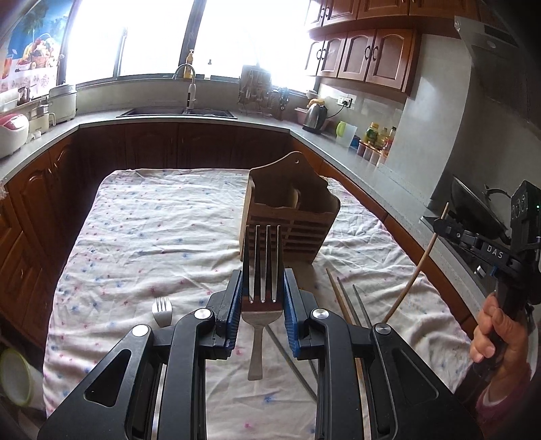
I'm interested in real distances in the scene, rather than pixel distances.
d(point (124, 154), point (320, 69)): 5.2 ft
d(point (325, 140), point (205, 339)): 4.6 ft
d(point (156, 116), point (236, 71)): 3.2 ft
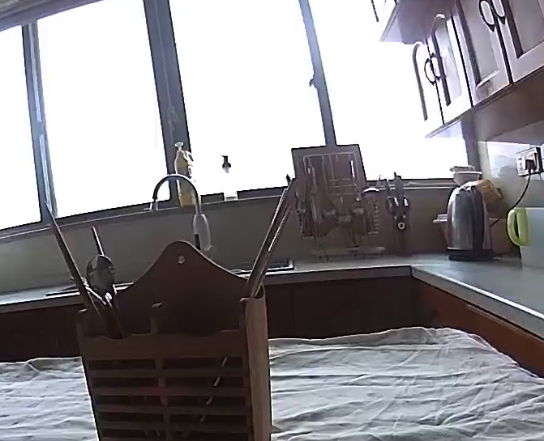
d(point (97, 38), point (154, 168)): 2.5 ft
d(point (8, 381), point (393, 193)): 4.8 ft
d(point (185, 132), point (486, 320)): 5.5 ft
